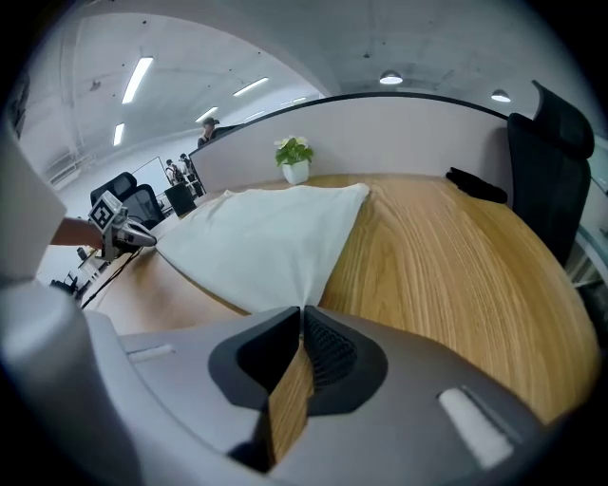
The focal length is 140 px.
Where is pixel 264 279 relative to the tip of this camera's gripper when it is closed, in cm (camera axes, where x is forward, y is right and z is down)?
(3.5, -3.3, -1.0)

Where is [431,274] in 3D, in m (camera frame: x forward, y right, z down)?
(0.115, 0.131, 0.038)

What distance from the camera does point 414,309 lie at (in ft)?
0.313

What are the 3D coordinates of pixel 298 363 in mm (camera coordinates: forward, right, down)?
(99, -4, 107)

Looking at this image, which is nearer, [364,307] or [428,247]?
[364,307]

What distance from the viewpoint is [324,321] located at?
0.080 m

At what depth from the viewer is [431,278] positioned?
0.112m

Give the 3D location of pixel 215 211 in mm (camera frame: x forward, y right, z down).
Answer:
(359, -245, -73)

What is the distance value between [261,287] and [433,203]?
327 millimetres

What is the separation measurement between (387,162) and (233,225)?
46.8 cm

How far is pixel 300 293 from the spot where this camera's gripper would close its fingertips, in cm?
2.1

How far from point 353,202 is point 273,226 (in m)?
0.138

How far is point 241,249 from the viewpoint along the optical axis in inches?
7.08

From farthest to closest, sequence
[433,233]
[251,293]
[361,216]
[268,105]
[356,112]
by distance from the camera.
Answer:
1. [268,105]
2. [356,112]
3. [361,216]
4. [433,233]
5. [251,293]

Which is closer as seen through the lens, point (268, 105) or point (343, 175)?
point (343, 175)

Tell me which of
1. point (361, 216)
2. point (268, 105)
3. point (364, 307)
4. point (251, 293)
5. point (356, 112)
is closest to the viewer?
point (364, 307)

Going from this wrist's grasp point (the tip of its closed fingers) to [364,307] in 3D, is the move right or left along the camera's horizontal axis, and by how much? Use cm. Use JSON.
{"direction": "right", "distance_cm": 5.9}

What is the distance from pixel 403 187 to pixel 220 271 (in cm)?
40.4

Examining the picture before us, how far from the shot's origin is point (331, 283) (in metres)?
0.143

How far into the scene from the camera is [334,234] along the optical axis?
16.8cm

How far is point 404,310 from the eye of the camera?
3.85 inches

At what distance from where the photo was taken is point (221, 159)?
57.1cm

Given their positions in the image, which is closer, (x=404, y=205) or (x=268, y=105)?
(x=404, y=205)

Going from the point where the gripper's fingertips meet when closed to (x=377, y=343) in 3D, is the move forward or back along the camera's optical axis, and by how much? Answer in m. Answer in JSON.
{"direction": "back", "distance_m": 0.051}

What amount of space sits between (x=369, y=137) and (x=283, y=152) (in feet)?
0.856

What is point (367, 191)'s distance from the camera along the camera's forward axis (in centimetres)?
29.1

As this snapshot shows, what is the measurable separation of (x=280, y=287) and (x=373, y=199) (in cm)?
24.5
